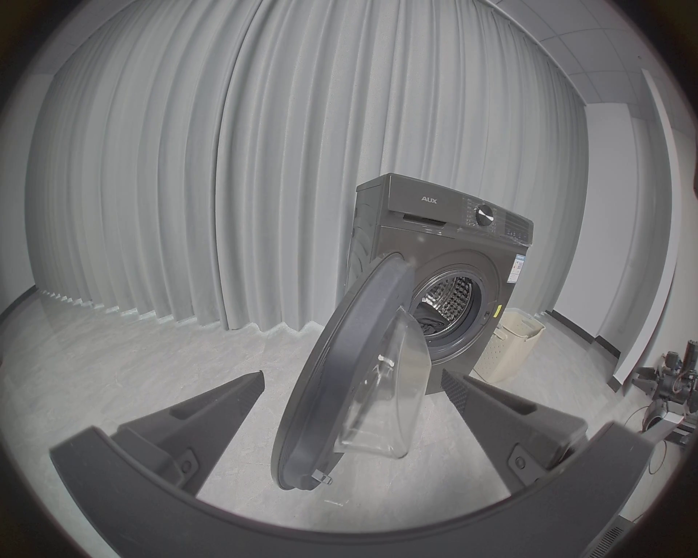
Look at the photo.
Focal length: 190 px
From the camera's point of view, is the surface at (x=381, y=220) more than 69 centimeters away? Answer in JSON.
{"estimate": false}
So how far away from us is the surface at (x=498, y=340) in this picture (cm)? Roughly is fine. Answer in JSON.
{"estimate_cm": 78}
How far off is the surface at (x=192, y=368) from whoever took this picture (cm)? Roughly is fine. Answer in JSON.
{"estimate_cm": 70}
Work out whether the surface at (x=271, y=164) or the surface at (x=264, y=300) is the more distant one. Answer in JSON.
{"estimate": "surface at (x=264, y=300)"}
What's the range from the camera to the surface at (x=299, y=205) (cm)? Roughly is fine. Answer in JSON.
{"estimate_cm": 84}
